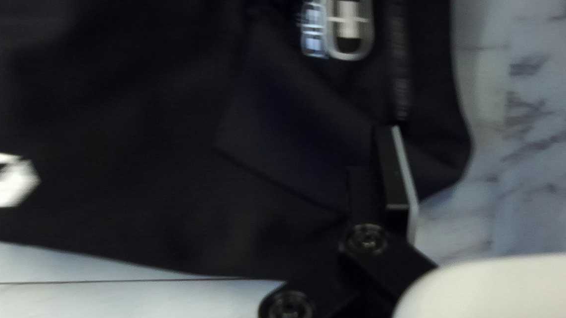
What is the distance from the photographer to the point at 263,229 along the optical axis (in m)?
0.27

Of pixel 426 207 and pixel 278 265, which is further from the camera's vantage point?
pixel 426 207

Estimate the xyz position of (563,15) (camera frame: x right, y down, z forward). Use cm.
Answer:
(18.9, -9.6, 33.4)

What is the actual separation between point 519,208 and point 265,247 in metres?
0.18

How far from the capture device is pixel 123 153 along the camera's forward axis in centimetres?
22.8

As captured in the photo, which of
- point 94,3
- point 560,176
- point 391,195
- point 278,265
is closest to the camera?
point 391,195

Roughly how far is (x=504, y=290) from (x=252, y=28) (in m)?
0.21

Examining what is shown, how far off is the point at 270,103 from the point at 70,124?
9.3cm

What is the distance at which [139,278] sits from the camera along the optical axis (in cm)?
26.9

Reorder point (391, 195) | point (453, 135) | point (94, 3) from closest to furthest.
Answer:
point (391, 195) → point (94, 3) → point (453, 135)

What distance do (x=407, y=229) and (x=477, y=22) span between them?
0.25 m

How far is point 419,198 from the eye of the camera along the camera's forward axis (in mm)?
292

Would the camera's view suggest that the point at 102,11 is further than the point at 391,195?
Yes

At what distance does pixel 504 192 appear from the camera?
332 mm

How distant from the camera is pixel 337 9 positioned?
263 mm

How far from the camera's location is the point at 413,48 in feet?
0.93

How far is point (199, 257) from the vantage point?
24.8cm

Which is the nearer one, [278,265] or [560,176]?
[278,265]

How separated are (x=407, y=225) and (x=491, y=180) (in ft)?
0.80

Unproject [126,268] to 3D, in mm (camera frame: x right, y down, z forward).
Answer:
(-76, 54, 267)

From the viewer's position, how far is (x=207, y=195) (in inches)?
10.10

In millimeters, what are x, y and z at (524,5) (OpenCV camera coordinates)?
(156, -100, 323)

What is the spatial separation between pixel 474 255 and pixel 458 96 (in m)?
0.11
